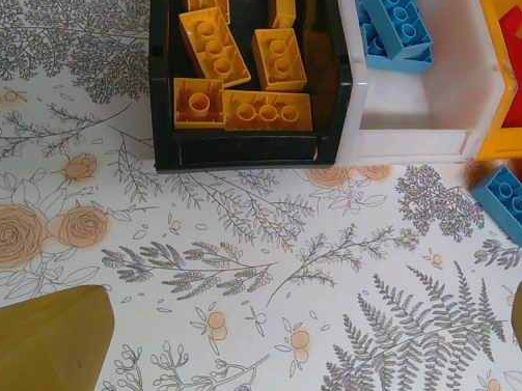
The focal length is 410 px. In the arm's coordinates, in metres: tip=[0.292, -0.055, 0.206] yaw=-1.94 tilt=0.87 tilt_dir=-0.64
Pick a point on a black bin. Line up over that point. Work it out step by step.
Black bin: at (240, 151)
Going straight down, the gripper lands at: (225, 309)
Offset right in the picture ~ 0.001 m
Offset up in the picture ~ 0.095 m
Picture right, in the arm's axes = (cos(yaw), sin(yaw)) = (cos(-1.94), sin(-1.94)) = (-0.361, -0.933)
Picture up, in the arm's axes = (-sin(yaw), cos(yaw)) = (0.933, -0.361)
Move = offset right * picture right + offset up * picture up = 0.001 * (-0.361, -0.933) + 0.095 * (0.933, -0.361) = (0.088, -0.035) m
Target = tip + move = (0.292, -0.055) + (0.088, -0.035) = (0.380, -0.090) m
Distance to move = sqrt(0.088**2 + (-0.035)**2) = 0.095 m
Lined up before moving (within 0.02 m)? 0.095 >= 0.02, so no
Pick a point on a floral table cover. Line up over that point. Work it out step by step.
Floral table cover: at (281, 267)
Going straight down, the gripper lands at: (225, 309)
Offset right in the picture ~ 0.038 m
Offset up in the picture ~ 0.027 m
Picture right, in the arm's axes = (cos(yaw), sin(yaw)) = (cos(-1.94), sin(-1.94)) = (-0.361, -0.933)
Picture up, in the arm's axes = (-sin(yaw), cos(yaw)) = (0.933, -0.361)
Move = offset right * picture right + offset up * picture up = 0.038 * (-0.361, -0.933) + 0.027 * (0.933, -0.361) = (0.011, -0.045) m
Target = tip + move = (0.292, -0.055) + (0.011, -0.045) = (0.303, -0.100) m
Distance to move = sqrt(0.011**2 + (-0.045)**2) = 0.046 m
Lined up before moving (within 0.02 m)? 0.046 >= 0.02, so no
